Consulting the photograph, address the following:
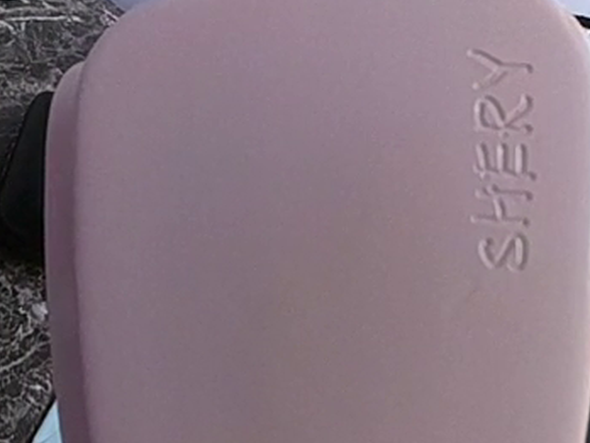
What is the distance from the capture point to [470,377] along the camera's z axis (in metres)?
0.067

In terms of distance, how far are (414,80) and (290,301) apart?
1.20 inches

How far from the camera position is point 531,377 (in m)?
0.067

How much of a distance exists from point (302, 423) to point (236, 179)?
0.031 metres

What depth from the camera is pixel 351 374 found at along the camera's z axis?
0.224 feet

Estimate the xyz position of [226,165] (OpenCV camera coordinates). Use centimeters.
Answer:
(-0.8, -0.7, 6.9)

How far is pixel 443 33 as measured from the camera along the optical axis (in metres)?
0.068

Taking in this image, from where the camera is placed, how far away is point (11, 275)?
315mm

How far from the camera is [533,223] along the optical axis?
67mm

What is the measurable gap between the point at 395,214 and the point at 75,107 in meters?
0.044

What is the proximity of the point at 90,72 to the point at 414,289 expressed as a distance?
0.049 metres

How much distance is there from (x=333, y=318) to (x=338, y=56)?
0.103 ft

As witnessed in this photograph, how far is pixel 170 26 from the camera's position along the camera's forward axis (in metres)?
0.070

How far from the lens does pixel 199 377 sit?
6.9 centimetres

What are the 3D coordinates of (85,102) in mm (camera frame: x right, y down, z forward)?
(-27, -16, 71)

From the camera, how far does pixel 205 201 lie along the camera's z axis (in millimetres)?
70

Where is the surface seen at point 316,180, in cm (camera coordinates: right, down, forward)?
(0.2, -0.5, 6.9)
